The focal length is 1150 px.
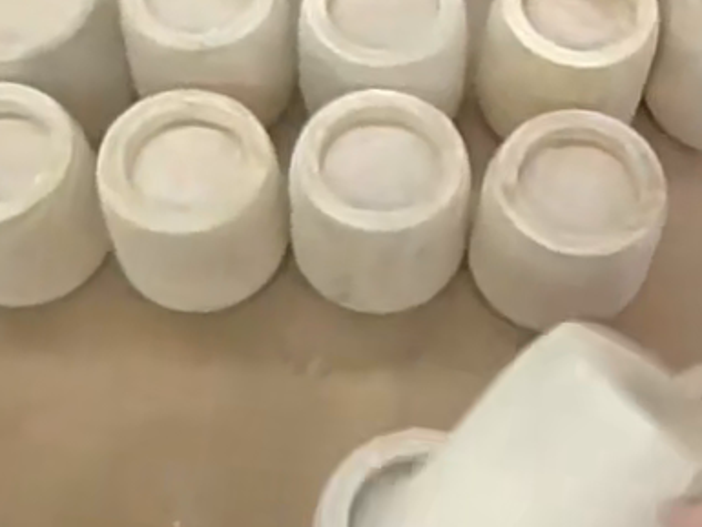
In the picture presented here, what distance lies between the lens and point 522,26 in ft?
2.799

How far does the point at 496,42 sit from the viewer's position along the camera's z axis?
0.865 meters

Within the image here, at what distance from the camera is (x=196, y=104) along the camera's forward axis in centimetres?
83.4

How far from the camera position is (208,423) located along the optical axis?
0.850 m

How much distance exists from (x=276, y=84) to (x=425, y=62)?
119mm

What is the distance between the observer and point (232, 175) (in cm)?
82.2

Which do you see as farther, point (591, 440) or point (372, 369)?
point (372, 369)

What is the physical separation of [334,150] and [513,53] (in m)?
0.154

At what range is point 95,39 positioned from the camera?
0.886 m

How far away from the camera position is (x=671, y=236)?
0.952m

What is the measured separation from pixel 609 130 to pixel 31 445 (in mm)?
477

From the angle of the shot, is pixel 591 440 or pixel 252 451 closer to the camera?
pixel 591 440

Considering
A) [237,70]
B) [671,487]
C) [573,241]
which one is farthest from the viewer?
[237,70]

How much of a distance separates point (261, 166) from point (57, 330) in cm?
20.6

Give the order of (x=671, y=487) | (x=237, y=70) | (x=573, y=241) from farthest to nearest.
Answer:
(x=237, y=70) > (x=573, y=241) > (x=671, y=487)

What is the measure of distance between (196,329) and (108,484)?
0.131 m

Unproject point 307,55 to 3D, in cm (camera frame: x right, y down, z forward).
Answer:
(-3.4, -16.1, 89.3)

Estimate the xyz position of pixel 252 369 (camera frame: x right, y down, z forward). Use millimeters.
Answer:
(-74, 79, 867)

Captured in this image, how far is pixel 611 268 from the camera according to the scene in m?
0.797

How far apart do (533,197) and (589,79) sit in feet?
0.361

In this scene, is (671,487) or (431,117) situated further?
(431,117)

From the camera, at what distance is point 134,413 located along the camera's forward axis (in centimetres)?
85.2

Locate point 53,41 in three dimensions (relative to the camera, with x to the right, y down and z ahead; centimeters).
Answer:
(-22.6, -16.9, 87.9)
